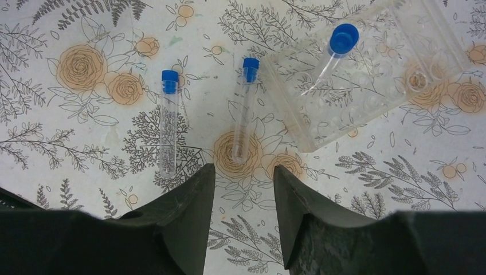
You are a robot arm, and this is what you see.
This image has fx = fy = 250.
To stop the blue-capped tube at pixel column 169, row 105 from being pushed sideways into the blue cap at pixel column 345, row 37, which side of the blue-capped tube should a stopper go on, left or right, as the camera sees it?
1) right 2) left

1) right

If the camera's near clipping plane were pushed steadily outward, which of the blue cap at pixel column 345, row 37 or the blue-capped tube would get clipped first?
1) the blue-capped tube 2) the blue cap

2) the blue cap

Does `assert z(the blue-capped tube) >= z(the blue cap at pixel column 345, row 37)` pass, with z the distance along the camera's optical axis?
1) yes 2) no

1) yes

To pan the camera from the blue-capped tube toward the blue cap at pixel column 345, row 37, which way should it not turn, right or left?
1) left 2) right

1) left

